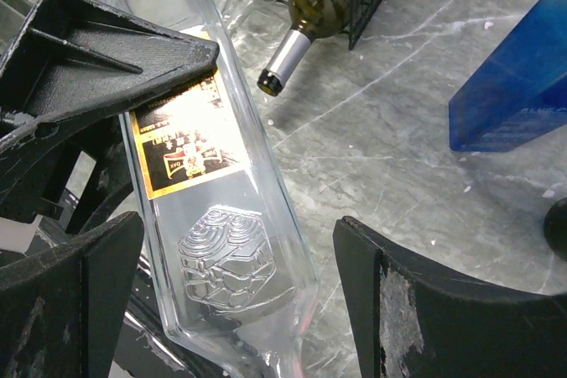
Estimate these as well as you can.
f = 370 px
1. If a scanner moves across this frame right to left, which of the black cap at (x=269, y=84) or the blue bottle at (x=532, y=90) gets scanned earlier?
The blue bottle
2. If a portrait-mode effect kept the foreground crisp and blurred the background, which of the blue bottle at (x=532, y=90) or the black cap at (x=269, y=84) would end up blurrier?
The black cap
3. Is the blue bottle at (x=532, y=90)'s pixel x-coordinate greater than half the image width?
Yes
